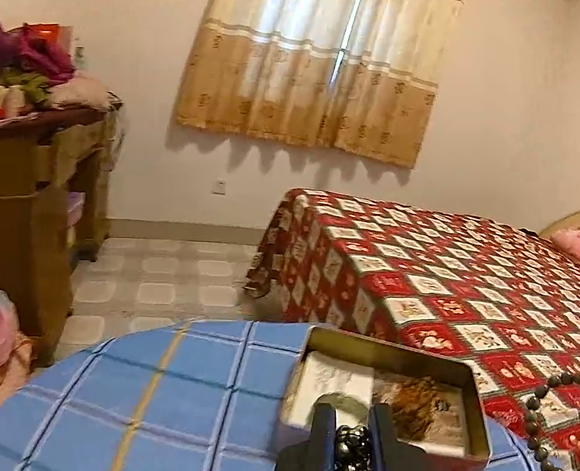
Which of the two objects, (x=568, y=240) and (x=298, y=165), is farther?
(x=298, y=165)

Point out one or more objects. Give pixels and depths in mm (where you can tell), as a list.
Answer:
- silvery metal chain (349, 462)
- open tin box (473, 386): 352 mm
- blue checked tablecloth (131, 423): 287 mm
- red patterned cover (497, 301): 748 mm

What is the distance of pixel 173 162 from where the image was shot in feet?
6.86

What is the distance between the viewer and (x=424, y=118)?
2.25m

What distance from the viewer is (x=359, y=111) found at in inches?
83.93

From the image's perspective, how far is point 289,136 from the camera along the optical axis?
6.965 feet

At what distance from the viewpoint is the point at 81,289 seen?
60.50 inches

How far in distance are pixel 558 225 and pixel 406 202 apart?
1.10 m

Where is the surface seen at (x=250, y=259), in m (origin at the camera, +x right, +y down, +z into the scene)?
(-0.229, 0.134, 2.155)

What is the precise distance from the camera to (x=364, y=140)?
2220mm

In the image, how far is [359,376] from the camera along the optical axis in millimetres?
402

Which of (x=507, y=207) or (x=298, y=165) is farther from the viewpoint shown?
(x=507, y=207)

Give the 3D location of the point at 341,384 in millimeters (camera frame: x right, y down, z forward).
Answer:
(55, 163, 388)

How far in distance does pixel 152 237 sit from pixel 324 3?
1.69 meters

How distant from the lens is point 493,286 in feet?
2.85

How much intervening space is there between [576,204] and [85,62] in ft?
10.22

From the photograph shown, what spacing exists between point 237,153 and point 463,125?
1.51 m
